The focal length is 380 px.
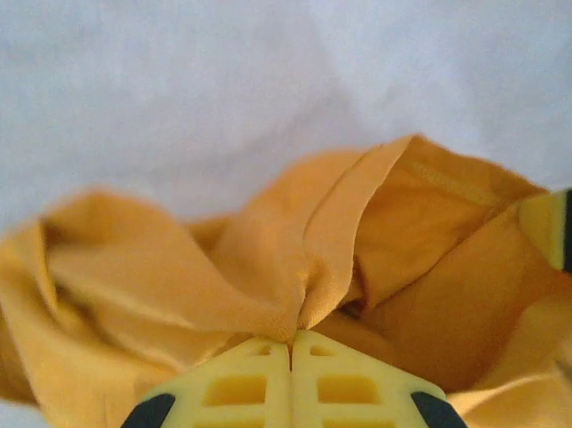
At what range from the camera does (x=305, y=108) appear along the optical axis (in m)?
0.315

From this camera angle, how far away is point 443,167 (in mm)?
210

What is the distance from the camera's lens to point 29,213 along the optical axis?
25.3 centimetres

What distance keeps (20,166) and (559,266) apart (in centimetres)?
32.6

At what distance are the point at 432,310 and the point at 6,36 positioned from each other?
34.5 centimetres

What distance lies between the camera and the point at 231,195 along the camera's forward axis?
0.937 ft

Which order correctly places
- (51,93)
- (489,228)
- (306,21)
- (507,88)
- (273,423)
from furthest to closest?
1. (507,88)
2. (306,21)
3. (51,93)
4. (489,228)
5. (273,423)

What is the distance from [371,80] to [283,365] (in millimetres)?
311

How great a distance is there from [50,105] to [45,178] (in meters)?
0.056

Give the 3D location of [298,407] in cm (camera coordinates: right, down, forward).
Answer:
(0.2, 3.1, 6.1)

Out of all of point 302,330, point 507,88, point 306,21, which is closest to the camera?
point 302,330

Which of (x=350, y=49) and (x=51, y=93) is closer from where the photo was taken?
(x=51, y=93)

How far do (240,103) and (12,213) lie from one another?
0.588ft

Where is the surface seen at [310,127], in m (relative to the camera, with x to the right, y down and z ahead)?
(0.020, -0.072, 0.312)

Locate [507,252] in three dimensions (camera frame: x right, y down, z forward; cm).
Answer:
(11.7, 2.1, 19.8)

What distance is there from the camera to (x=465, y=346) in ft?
0.627

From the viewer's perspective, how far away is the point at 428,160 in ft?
0.690

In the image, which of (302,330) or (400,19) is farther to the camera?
(400,19)

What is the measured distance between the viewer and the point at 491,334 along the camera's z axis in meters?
0.186

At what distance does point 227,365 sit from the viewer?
74mm

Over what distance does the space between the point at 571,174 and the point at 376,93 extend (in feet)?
0.699

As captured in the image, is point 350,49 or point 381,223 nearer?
point 381,223

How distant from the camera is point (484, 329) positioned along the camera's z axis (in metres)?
0.189
